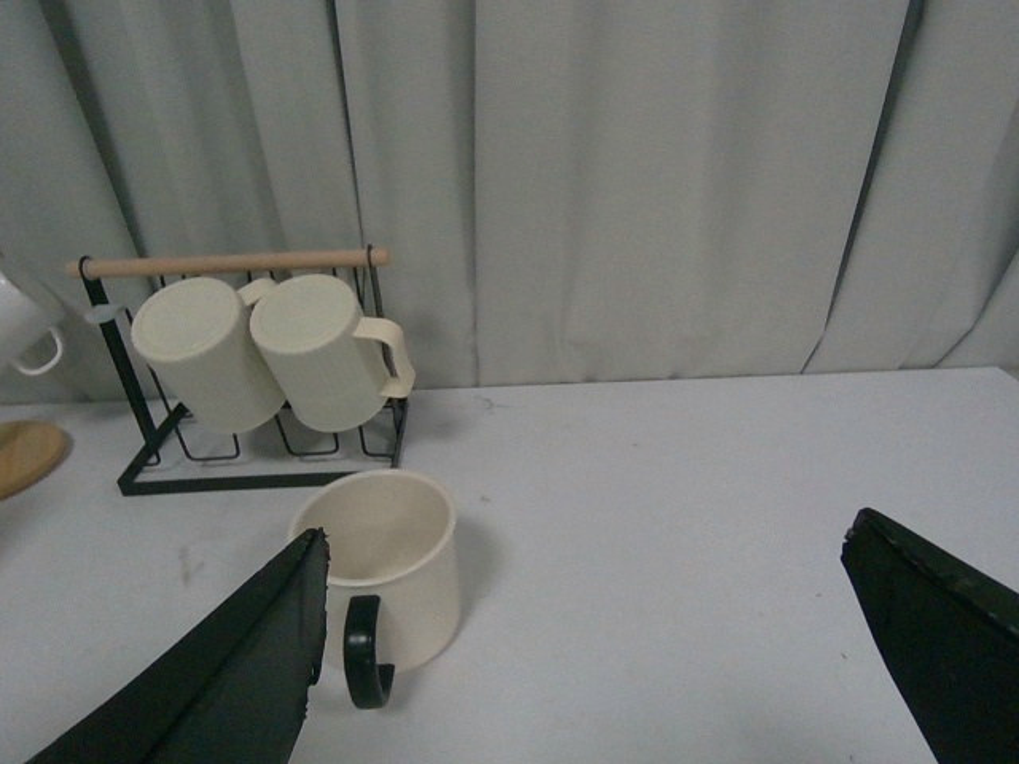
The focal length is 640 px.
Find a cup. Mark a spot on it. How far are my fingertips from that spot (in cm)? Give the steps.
Where the fingertips would meet: at (559, 532), depth ≈ 10.0 cm
Cup: at (387, 521), depth ≈ 41.2 cm
Forward = object depth − fingertip depth = 41.2 − 10.0 = 31.2 cm
Right of the fingertips ≈ -8.7 cm
Down from the fingertips ≈ 6.3 cm
Distance = √(forward² + right² + down²) = √(31.2² + (-8.7)² + 6.3²) = 33.0 cm
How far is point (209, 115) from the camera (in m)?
0.479
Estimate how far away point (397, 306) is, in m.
0.589
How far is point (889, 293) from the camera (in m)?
0.596
